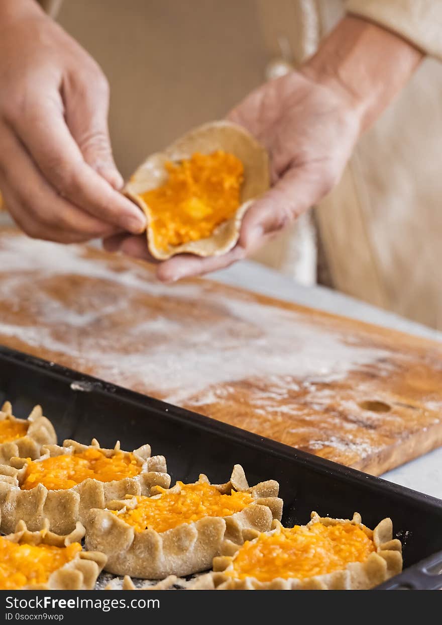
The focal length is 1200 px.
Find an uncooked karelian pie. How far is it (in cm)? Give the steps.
Location: (309, 557)
Opposite edges: (195, 583), (401, 547)
Size in the image = √((401 - 195)² + (583 - 547)²) = 209 px
Physical size ≈ 9.0 cm
Depth = focal length × physical size / size in the image = 1200 × 9.0 / 209 = 51.7 cm
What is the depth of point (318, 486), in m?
0.554
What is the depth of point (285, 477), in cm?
56.4
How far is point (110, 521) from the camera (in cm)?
53.7
